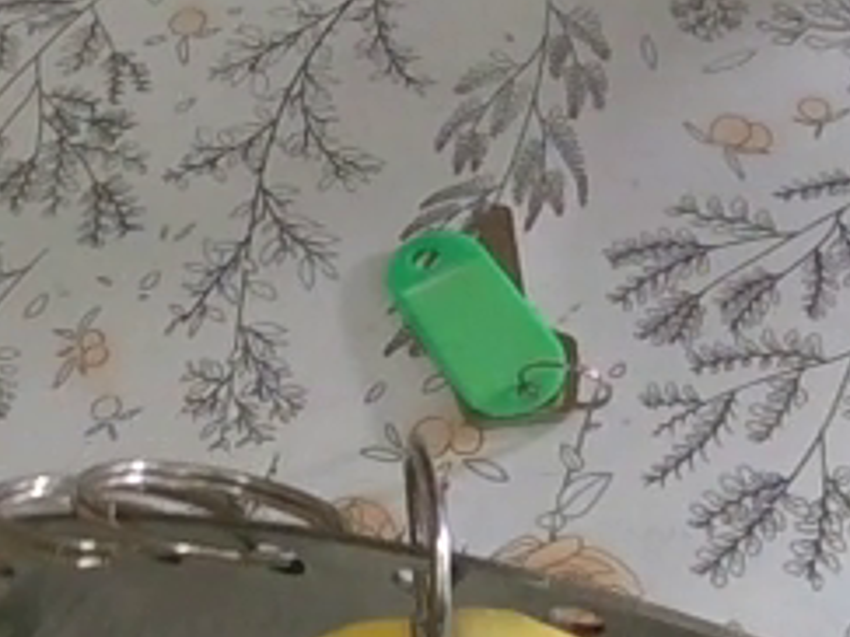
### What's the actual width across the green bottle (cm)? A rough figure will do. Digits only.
can't see any green bottle

